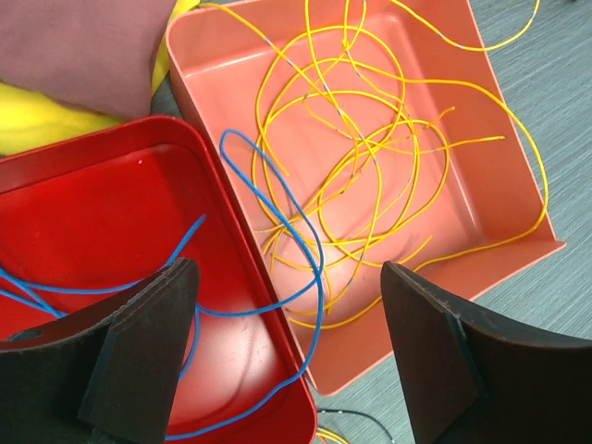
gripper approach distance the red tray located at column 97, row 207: 0.06 m
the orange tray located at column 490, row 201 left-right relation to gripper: right
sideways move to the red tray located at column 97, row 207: 0.11 m left
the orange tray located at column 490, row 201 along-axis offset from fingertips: 0.10 m
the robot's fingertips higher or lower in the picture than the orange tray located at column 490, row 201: lower
